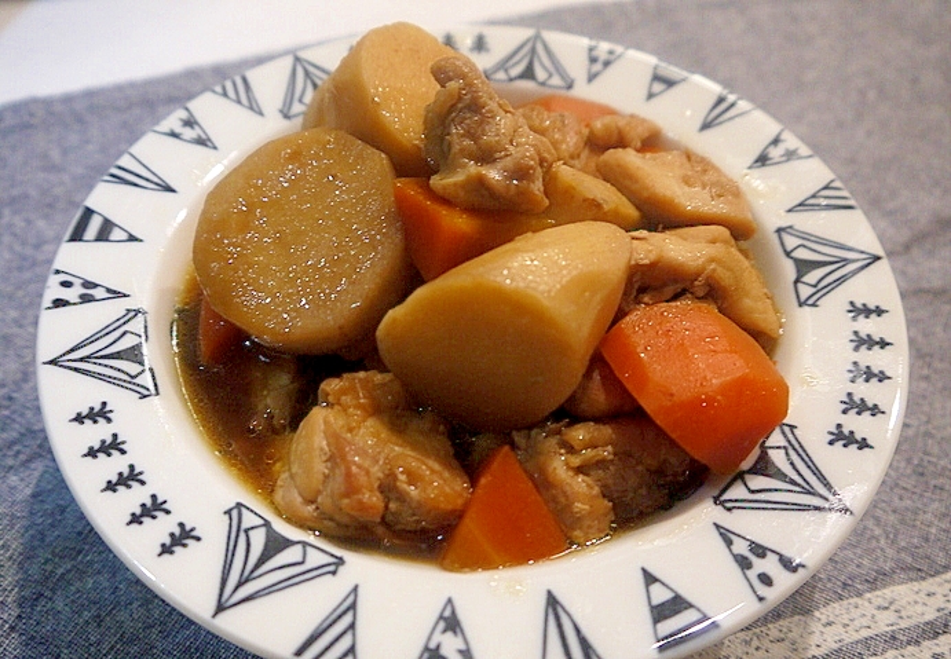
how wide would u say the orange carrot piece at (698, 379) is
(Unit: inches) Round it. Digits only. 1
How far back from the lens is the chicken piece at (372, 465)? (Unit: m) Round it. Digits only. 0.27
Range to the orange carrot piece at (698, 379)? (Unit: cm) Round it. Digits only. 27
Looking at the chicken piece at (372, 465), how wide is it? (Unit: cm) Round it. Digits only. 4
